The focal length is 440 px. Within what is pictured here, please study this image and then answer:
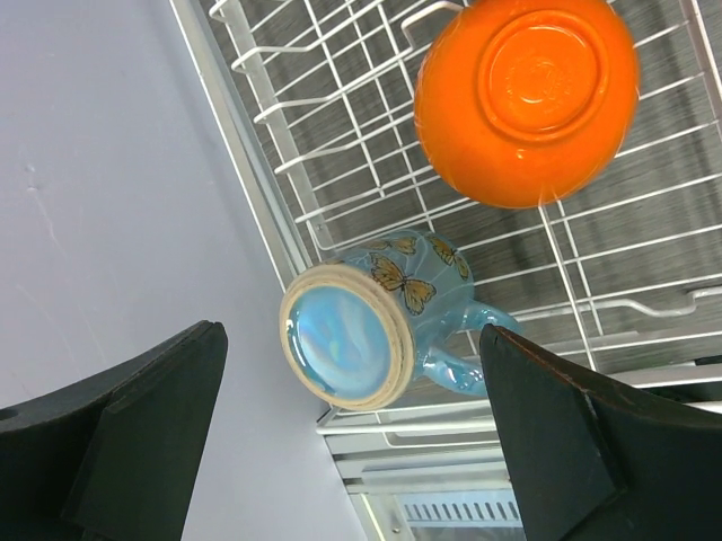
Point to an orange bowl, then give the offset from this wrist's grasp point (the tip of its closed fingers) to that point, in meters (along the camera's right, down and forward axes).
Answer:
(525, 95), offset (0.076, -0.098, 0.047)

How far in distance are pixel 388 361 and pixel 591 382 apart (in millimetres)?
136

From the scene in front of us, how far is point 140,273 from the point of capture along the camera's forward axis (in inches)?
14.24

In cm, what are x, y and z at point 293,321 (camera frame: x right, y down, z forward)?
(-3.7, 2.7, 24.2)

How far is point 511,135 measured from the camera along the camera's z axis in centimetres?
20.3

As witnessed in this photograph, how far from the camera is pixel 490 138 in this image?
0.208 metres

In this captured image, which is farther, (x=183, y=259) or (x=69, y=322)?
(x=183, y=259)

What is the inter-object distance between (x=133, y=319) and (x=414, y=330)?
242 millimetres

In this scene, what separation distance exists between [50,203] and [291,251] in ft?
0.644

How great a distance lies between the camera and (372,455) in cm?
45.5

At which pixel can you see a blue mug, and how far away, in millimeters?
[378, 327], 218 millimeters

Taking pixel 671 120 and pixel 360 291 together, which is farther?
pixel 671 120

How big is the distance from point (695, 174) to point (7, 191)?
45.0 cm

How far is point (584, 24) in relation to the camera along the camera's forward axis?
187mm

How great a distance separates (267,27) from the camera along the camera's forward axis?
1.122 feet

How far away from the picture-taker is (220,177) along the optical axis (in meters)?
0.459

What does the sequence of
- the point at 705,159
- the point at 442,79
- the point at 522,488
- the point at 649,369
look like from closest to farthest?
the point at 522,488 < the point at 442,79 < the point at 705,159 < the point at 649,369

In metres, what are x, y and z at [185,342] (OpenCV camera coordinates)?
(-0.046, 0.018, 0.114)

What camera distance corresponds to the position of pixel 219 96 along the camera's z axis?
0.986ft
